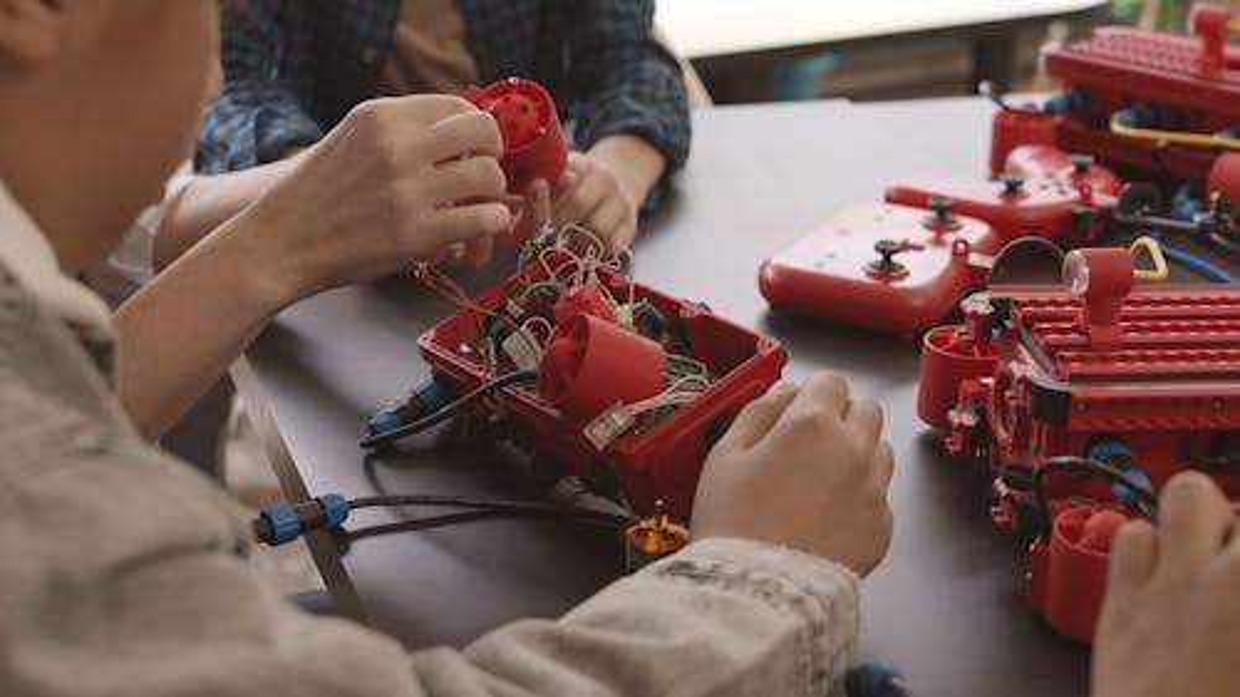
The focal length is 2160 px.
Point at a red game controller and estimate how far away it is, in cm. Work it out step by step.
Position in the image: (881, 266)
Endpoints: (760, 286), (1000, 246)
Span in pixels = √((1000 - 760)² + (286 - 246)²) = 243 px
True span ≈ 15.0 cm
Depth = focal length × true span / span in pixels = 2160 × 15.0 / 243 = 133.3 cm
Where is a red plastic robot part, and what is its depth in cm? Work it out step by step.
Position in the image: (1075, 569)
Endpoints: (1057, 631), (1092, 507)
Span in pixels = √((1092 - 1057)² + (631 - 507)²) = 129 px
True span ≈ 6.1 cm
Depth = focal length × true span / span in pixels = 2160 × 6.1 / 129 = 102.1 cm
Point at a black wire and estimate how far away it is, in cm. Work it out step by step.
Position in the image: (494, 507)
Endpoints: (353, 499), (633, 519)
Span in pixels = √((633 - 353)² + (519 - 499)²) = 281 px
True span ≈ 14.8 cm
Depth = focal length × true span / span in pixels = 2160 × 14.8 / 281 = 113.8 cm
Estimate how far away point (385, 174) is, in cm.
124.6
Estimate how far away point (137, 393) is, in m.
1.19
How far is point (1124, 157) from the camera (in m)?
1.53
